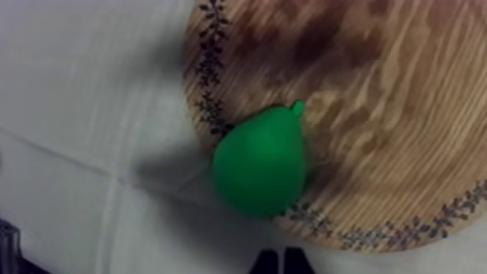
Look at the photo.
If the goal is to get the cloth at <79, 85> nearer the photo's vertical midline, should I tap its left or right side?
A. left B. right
A
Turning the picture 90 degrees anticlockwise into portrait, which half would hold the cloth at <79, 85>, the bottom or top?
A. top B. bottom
B
